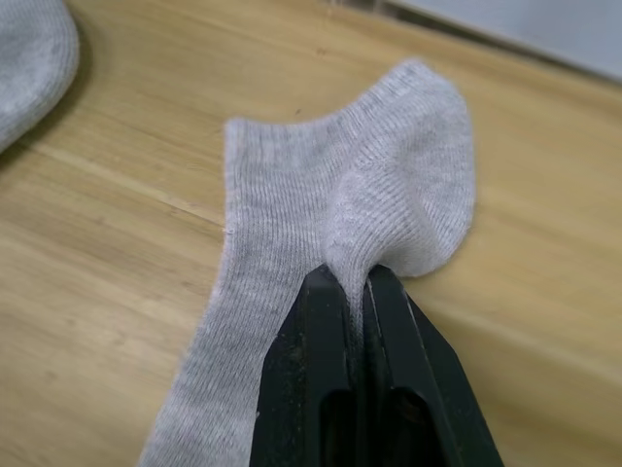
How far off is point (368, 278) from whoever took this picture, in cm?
8.3
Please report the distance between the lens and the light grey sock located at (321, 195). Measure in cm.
10.8
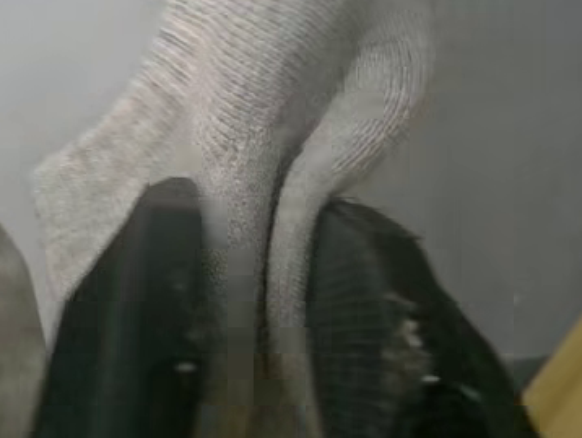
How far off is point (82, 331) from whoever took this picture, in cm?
6.8
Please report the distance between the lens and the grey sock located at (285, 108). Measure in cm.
9.4
